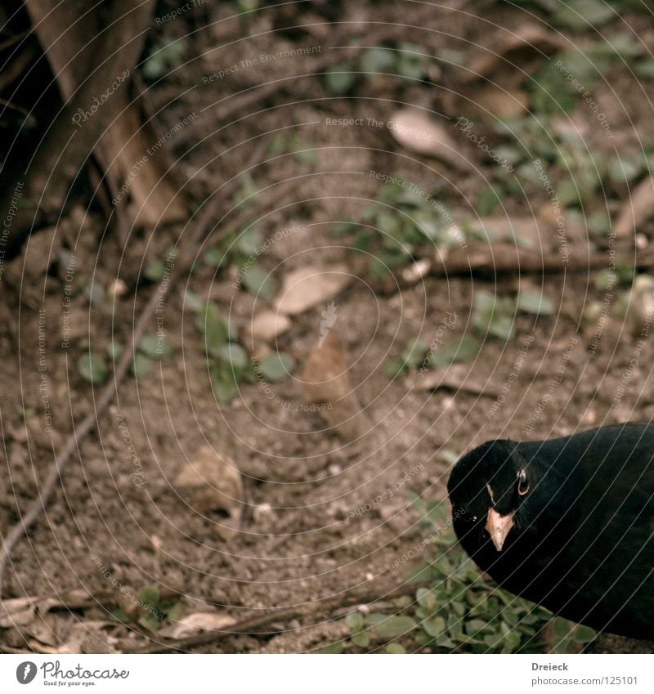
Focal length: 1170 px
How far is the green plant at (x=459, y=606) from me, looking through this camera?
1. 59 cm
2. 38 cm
2
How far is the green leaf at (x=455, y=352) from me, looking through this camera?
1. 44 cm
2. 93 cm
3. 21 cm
1
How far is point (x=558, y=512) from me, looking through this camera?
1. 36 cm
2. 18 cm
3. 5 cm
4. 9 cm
1
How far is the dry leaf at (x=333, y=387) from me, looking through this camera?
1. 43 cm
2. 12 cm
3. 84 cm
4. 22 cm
1
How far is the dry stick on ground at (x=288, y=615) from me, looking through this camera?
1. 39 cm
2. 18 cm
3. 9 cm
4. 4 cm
1
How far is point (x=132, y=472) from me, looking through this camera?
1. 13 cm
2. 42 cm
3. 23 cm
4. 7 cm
2
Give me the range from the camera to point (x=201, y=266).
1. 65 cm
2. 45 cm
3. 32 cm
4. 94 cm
2
